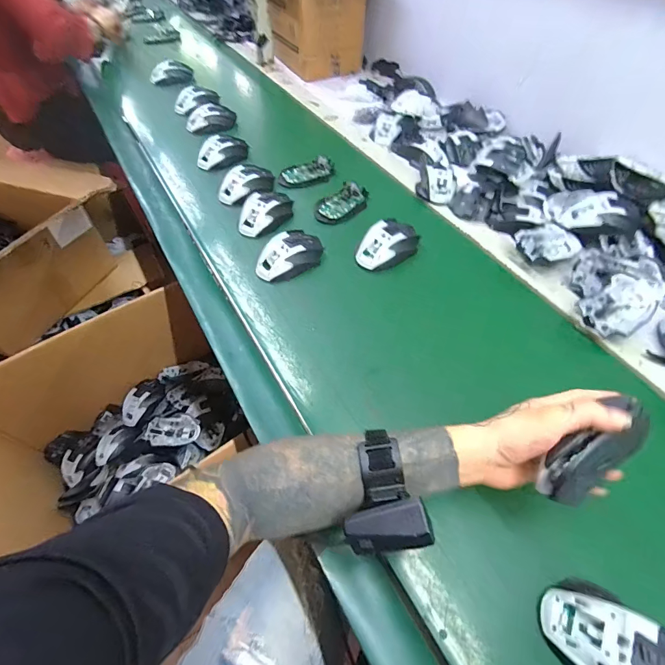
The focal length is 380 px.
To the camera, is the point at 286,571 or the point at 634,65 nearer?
the point at 286,571

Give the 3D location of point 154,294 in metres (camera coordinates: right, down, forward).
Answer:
(-0.357, -0.076, 0.756)

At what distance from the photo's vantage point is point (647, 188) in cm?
58.1

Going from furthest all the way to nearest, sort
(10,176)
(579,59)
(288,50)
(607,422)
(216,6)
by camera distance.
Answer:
(216,6) → (10,176) → (288,50) → (579,59) → (607,422)

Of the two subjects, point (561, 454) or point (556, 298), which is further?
point (556, 298)

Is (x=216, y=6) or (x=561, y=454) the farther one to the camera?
(x=216, y=6)

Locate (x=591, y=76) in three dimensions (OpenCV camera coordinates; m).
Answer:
(0.483, -0.477, 0.701)

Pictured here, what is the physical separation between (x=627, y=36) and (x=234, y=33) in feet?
3.741

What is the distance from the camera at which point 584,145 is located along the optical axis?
2.487ft

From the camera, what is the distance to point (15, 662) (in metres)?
0.138

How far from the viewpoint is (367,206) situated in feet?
2.348

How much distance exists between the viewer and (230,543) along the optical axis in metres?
0.279

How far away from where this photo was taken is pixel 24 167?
1.252m

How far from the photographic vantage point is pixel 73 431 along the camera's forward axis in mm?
852

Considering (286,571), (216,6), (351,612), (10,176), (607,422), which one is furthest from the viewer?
(216,6)

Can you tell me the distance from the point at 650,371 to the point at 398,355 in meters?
0.408

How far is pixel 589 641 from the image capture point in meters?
0.319

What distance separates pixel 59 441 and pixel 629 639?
3.301 ft

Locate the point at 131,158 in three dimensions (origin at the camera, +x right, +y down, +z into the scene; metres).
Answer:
(-0.424, -0.368, 0.794)

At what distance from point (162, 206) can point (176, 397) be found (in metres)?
0.468

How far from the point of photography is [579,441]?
0.304 m

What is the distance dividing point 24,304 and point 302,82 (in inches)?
35.73

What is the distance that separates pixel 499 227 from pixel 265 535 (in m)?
0.591
